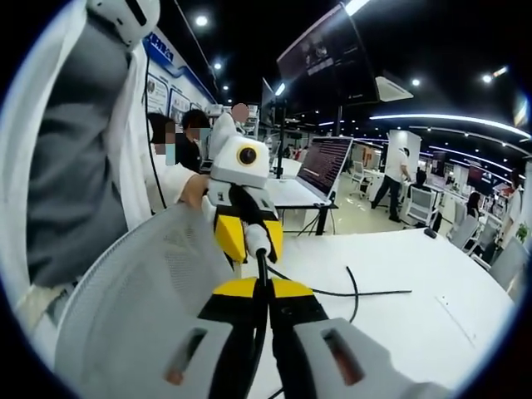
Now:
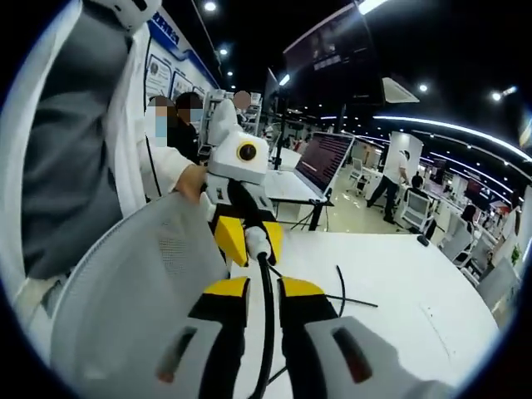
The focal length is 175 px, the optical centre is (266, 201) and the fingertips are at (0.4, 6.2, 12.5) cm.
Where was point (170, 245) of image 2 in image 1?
[177, 254]
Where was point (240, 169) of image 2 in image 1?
[241, 174]
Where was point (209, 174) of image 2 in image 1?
[211, 180]
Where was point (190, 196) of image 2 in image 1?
[195, 206]
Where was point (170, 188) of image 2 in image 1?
[175, 199]
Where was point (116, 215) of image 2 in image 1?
[122, 227]
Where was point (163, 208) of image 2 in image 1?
[168, 218]
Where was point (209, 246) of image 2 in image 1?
[216, 254]
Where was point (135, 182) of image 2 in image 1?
[140, 195]
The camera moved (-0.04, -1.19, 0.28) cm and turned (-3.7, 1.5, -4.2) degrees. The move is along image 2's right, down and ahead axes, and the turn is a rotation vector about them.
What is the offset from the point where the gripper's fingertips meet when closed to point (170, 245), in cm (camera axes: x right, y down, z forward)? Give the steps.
In image 1: (177, 254)
Lens distortion: too large to triangulate
Depth by eye ≈ 23.9 cm
Right of the camera ≈ -14.9 cm
Down from the camera ≈ 6.9 cm
From the fingertips = (right, down, depth) - fingertips = (-14.9, 6.9, 23.9) - (0.4, 6.2, 12.5) = (-15.3, 0.7, 11.4) cm
Would closing now pinch that exact spot? no
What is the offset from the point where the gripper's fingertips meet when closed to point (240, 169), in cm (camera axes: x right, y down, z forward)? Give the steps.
In image 1: (241, 174)
Lens distortion: small
Without the rotation = (241, 174) rotated by (3.7, -1.5, 4.2) degrees = (238, 160)
Parallax in y = 160 - 169 = -9 px, too small to triangulate
Depth by eye ≈ 22.0 cm
Right of the camera = (x - centre x) · depth / focal length = (240 - 266) · 22.0 / 175 = -3.3 cm
Down from the camera = (y - centre y) · depth / focal length = (169 - 201) · 22.0 / 175 = -4.0 cm
From the fingertips = (right, down, depth) - fingertips = (-3.3, -4.0, 22.0) - (0.4, 6.2, 12.5) = (-3.7, -10.2, 9.5) cm
Would closing now pinch that exact spot? no
